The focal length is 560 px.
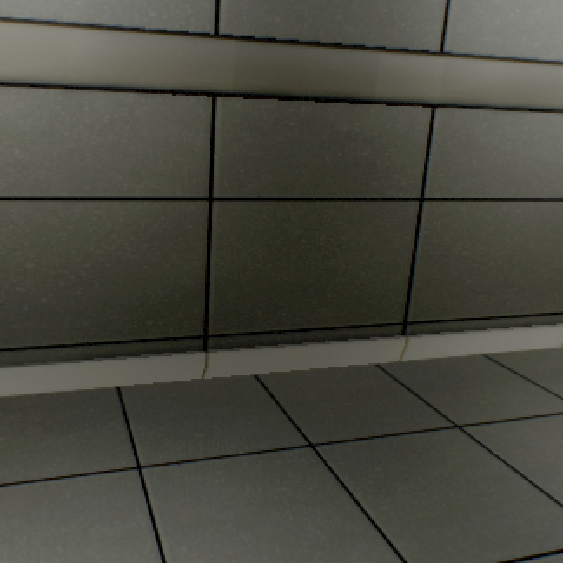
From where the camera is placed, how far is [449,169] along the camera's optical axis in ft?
7.11

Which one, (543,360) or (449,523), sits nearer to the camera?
(449,523)

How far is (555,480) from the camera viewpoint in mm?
1625

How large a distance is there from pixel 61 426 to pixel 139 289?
19.7 inches

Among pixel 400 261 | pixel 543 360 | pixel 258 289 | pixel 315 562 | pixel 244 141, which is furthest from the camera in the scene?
pixel 543 360

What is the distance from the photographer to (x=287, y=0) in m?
1.75

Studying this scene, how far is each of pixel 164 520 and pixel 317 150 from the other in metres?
1.26

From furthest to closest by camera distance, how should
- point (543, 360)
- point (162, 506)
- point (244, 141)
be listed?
1. point (543, 360)
2. point (244, 141)
3. point (162, 506)

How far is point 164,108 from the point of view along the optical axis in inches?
66.5

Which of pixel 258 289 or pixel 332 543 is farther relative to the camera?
pixel 258 289

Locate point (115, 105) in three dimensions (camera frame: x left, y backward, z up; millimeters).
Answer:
(512, -1626, 539)

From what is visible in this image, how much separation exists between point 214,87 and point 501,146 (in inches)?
45.7

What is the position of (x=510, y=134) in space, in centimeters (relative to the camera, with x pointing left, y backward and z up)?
(-84, -223, 56)

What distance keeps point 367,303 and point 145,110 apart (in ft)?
3.59

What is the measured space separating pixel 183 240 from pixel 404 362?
1.03 metres

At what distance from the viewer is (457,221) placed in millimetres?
2250

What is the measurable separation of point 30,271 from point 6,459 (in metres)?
0.57

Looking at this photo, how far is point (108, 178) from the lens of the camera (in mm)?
1678

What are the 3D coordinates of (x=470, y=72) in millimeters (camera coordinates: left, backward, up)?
(-636, -2031, 732)

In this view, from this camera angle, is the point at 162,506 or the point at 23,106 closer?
the point at 162,506

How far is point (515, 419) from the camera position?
1.94 m

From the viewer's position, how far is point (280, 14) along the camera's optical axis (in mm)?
1753

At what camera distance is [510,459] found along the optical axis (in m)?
1.70
